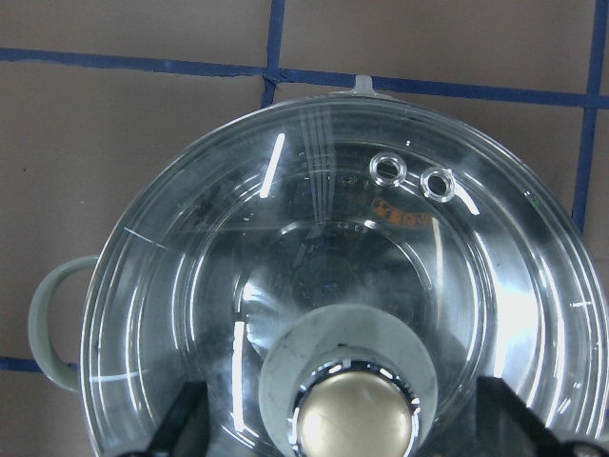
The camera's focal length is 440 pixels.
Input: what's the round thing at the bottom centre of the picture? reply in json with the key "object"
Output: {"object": "lid knob"}
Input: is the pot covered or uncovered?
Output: it's covered with a lid.
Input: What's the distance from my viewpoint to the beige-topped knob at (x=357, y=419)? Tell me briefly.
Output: It's 0.143 m away.
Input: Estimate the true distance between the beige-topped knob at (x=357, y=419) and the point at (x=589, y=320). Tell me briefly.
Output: ~0.130 m
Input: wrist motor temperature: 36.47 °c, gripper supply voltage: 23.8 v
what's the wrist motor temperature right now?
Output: the wrist motor is at 36.47 °c.
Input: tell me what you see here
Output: a top-down view of a pot with a clear glass lid on a brownish tiled surface with blue lines, with dark gripper tips at the bottom edge.
